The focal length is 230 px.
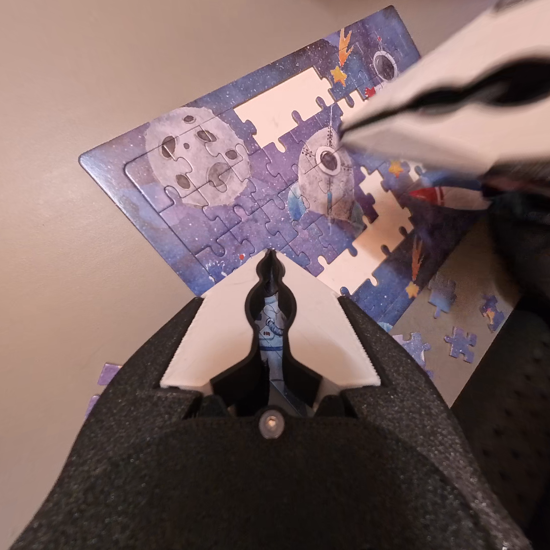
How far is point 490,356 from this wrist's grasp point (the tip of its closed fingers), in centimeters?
24.2

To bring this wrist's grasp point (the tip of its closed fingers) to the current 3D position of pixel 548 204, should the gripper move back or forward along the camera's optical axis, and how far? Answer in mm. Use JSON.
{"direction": "forward", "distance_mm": 31}

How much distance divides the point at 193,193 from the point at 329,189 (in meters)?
0.100

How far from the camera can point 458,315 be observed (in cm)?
22.0

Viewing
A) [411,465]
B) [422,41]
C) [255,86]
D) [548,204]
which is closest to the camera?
[411,465]

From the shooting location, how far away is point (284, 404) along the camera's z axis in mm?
154

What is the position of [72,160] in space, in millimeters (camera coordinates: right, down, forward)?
(-106, -60, 122)

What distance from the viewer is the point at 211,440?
0.049 m

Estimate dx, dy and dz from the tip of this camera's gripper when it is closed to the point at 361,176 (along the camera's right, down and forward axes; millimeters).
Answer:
(71, -66, 36)

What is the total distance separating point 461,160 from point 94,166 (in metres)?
0.179

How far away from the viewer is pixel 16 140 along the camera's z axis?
0.114 meters

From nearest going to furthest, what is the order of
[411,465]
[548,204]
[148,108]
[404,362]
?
[411,465], [404,362], [148,108], [548,204]

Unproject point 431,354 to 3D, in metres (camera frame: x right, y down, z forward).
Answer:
(0.139, 0.070, 0.205)

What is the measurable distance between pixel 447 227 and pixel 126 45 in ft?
0.920

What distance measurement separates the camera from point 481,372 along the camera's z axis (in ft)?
0.718

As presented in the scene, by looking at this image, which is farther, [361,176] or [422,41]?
[422,41]

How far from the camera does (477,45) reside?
90 mm

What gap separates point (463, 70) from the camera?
0.301 ft

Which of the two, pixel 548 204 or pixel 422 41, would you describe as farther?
pixel 422 41

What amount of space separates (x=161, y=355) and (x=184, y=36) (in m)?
0.191

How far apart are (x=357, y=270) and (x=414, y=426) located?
13.7 cm

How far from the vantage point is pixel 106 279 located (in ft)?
0.406

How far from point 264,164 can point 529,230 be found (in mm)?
252

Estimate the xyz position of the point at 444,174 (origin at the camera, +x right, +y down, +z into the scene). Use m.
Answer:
(0.165, -0.098, 0.225)

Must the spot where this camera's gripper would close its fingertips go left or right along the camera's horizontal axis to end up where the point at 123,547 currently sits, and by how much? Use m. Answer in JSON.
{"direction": "left", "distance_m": 0.024}

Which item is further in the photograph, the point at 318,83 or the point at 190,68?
the point at 318,83

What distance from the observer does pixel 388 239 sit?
0.195 metres
